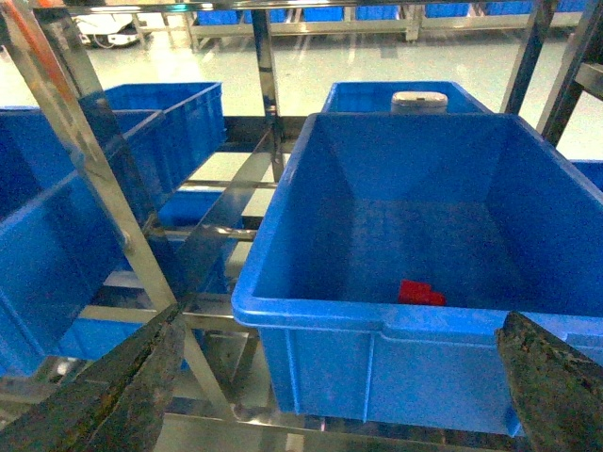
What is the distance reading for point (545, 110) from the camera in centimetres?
95.2

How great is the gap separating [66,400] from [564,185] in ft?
1.700

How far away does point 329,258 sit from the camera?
0.606 m

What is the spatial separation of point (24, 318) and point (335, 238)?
439mm

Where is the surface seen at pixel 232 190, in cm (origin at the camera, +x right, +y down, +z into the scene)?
(-15.5, -8.5, 75.4)

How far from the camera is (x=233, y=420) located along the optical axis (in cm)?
79.7

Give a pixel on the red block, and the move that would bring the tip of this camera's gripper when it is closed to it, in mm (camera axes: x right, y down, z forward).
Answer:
(420,292), offset (129, 51, 367)

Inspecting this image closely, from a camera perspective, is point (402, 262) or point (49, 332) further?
point (402, 262)

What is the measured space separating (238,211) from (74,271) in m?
0.346

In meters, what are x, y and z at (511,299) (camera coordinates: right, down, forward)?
(0.276, 0.092, 0.515)

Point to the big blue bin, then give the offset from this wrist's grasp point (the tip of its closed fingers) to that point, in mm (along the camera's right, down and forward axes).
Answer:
(377, 325), offset (39, 43, 166)

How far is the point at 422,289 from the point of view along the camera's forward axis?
47.1cm

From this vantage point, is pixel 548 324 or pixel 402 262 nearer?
pixel 548 324

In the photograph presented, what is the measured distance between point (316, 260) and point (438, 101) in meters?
0.520

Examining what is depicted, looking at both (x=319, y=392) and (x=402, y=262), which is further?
(x=402, y=262)

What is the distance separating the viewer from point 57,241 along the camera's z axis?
469mm

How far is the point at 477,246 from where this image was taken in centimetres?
61.5

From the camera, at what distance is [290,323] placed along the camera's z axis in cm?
27.8

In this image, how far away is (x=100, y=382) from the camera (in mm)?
70
